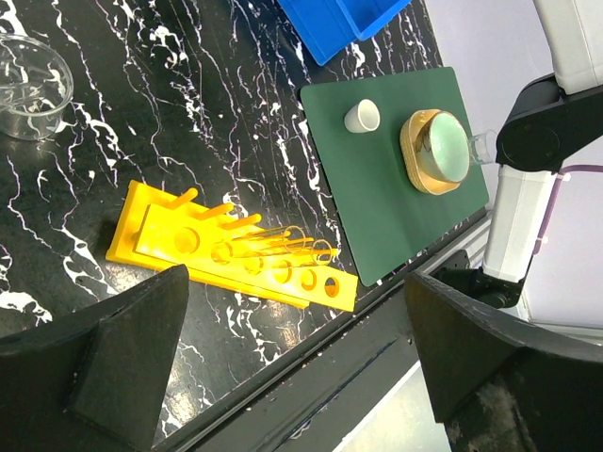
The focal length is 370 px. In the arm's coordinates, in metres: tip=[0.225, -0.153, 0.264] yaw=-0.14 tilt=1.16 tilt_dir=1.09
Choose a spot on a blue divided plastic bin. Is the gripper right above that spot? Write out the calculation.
Blue divided plastic bin: at (327, 24)
Spot straight below the gripper: (136, 285)
Error right in the picture ≈ 0.186 m
Error up in the picture ≈ 0.338 m
Picture right, in the arm's axes = (cos(yaw), sin(yaw)) = (cos(-0.14), sin(-0.14)) = (0.990, -0.140)
Picture up, in the arm's axes = (-sin(yaw), cos(yaw)) = (0.140, 0.990)
Move = error right × picture right + error up × picture up = 0.186 × (0.990, -0.140) + 0.338 × (0.140, 0.990) = (0.231, 0.309) m
Goal = tip + move = (0.225, -0.153) + (0.231, 0.309) = (0.456, 0.156) m
Length of the move = √(0.231² + 0.309²) = 0.386 m
Lined up (within 0.02 m)? 0.386 ≥ 0.02, so no
